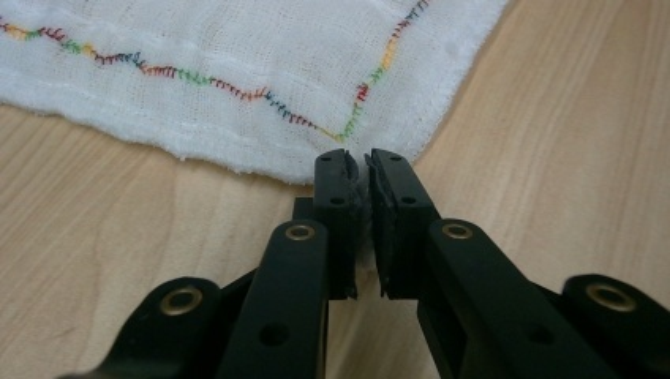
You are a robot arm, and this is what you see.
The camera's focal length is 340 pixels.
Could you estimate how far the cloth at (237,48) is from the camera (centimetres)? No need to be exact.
13
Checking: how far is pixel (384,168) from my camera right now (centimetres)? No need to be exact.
9
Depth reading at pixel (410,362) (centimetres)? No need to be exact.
10
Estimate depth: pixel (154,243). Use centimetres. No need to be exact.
11
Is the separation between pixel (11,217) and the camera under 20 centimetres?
Yes
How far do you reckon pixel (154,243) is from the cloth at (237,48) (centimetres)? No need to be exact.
8
